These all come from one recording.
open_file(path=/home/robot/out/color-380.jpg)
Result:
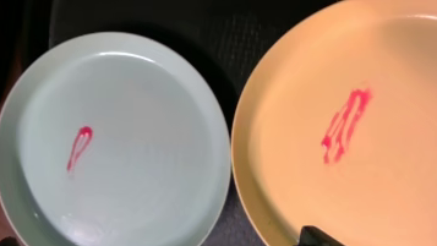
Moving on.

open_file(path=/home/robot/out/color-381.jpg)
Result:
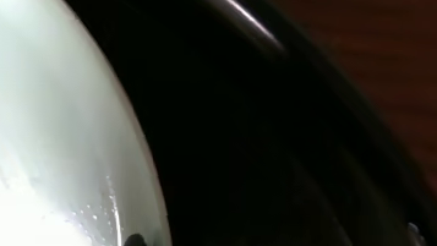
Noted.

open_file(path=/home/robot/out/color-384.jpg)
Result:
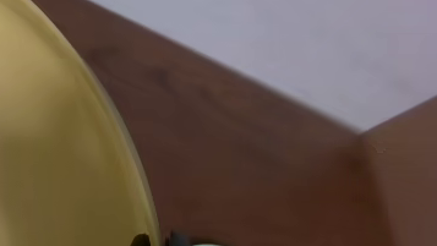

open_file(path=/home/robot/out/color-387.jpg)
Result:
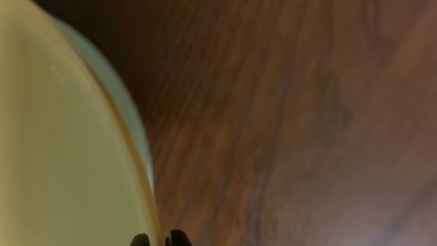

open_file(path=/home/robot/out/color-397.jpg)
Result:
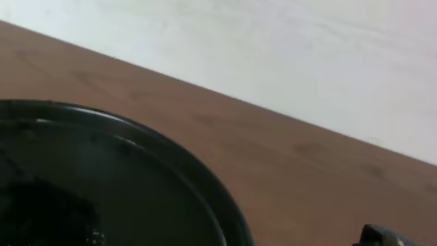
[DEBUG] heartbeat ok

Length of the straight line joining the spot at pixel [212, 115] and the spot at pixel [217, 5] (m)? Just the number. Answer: 0.157
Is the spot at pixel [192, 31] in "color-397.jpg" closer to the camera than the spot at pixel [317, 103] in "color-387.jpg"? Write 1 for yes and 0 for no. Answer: 0
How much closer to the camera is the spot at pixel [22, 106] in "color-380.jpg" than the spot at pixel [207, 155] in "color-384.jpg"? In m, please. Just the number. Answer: 0.225
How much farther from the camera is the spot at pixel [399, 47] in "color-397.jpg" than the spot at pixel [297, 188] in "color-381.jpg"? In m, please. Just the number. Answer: 0.438
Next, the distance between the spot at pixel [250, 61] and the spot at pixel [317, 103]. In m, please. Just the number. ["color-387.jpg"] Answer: 0.036
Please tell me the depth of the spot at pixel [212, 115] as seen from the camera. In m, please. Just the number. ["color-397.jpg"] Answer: 0.554
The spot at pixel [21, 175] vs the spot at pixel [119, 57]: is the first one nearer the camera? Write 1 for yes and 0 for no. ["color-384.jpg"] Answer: 1
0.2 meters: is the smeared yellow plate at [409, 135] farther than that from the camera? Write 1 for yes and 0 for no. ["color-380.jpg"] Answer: 1
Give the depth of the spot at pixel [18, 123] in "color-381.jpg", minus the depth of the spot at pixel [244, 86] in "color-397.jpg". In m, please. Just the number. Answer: -0.513
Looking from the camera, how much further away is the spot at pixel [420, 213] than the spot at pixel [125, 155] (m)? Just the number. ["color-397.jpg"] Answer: 0.070
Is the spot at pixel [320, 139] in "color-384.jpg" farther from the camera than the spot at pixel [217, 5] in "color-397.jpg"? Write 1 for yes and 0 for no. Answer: 1
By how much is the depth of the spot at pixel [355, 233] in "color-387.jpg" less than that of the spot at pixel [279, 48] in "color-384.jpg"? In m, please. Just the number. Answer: 0.410
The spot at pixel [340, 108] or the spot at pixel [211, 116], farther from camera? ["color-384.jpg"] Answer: spot at pixel [340, 108]
